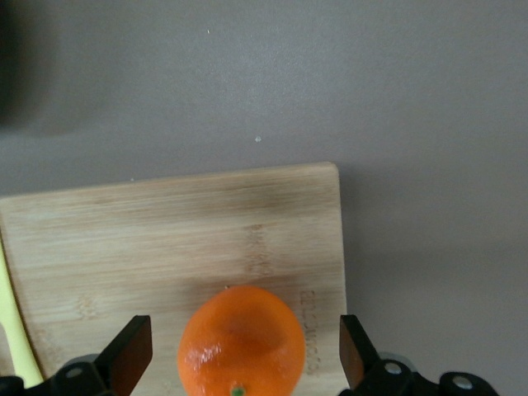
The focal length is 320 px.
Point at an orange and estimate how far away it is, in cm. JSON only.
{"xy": [241, 338], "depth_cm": 16.0}
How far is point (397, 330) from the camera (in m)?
0.238
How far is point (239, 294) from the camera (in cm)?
18.2
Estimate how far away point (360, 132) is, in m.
0.210
